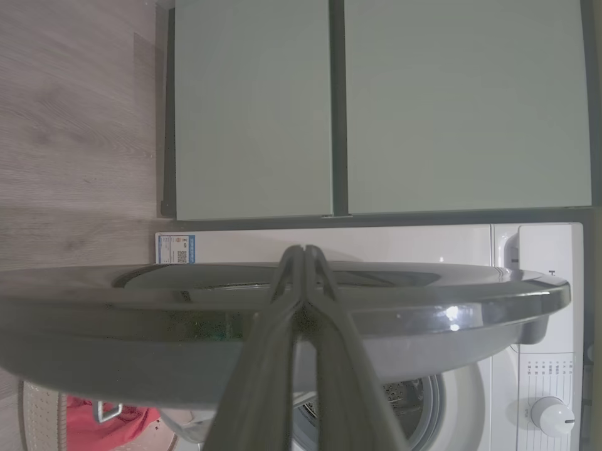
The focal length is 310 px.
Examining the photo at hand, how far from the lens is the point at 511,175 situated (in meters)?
0.49

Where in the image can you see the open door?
(100, 339)

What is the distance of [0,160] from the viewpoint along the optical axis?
0.51 meters

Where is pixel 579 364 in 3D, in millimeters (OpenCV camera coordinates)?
(414, 206, 414)

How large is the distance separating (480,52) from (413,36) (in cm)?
12.0

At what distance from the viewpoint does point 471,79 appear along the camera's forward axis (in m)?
0.51

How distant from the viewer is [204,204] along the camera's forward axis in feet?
2.35

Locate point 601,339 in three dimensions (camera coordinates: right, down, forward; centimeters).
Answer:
(48.1, 18.3, 44.5)

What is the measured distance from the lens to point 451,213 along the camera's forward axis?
52.7 centimetres

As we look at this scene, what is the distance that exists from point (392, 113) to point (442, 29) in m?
0.16

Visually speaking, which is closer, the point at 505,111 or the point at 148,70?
the point at 505,111

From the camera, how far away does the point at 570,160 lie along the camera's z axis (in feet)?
1.50

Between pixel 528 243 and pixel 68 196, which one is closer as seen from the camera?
pixel 528 243

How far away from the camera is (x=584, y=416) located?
432 mm

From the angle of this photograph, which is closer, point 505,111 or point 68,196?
point 505,111

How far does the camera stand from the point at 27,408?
47.7 cm

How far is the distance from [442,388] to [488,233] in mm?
277

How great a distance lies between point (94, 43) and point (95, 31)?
0.093 ft
